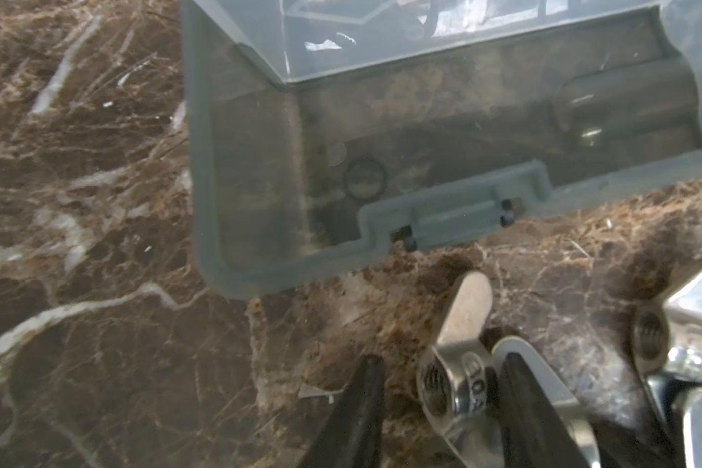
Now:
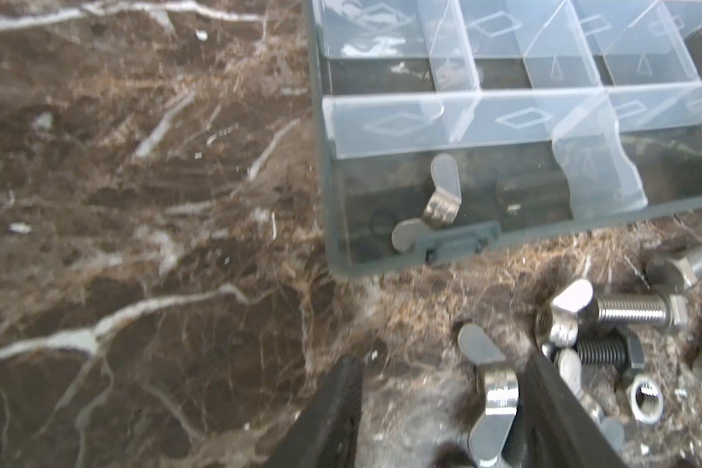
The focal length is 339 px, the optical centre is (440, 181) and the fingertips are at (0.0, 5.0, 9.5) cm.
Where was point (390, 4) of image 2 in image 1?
out of view
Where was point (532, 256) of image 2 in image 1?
[626, 215]
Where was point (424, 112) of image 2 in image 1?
out of view
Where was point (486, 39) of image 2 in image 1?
out of view
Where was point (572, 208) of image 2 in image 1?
out of view
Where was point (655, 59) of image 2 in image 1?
out of view
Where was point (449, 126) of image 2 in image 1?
out of view
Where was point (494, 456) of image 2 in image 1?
out of view
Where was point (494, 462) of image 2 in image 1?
out of view
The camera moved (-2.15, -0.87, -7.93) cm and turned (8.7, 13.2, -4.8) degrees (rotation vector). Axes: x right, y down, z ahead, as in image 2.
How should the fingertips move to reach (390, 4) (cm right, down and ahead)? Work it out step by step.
Same point in image 1: out of view, so can't triangulate
Estimated depth ≈ 18.4 cm
Right of the camera ≈ -2.7 cm
Down from the camera ≈ -9.0 cm
Offset = (right, down, depth) − fingertips = (-2.7, -9.0, 18.4) − (0.0, 5.0, 9.5) = (-2.7, -14.0, 8.9) cm
Would closing now pinch that exact spot? no
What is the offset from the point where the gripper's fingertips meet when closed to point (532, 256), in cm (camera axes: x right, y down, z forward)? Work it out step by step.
Same point in image 1: (626, 215)
Lens distortion: small, but non-square pixels can throw off triangulation
Estimated depth ≈ 20.4 cm
Right of the camera ≈ 5.6 cm
Down from the camera ≈ 4.2 cm
Offset = (right, down, depth) − fingertips = (5.6, 4.2, 20.4) − (0.0, 5.0, 9.5) = (5.6, -0.8, 10.9) cm
Would closing now pinch that exact spot? no
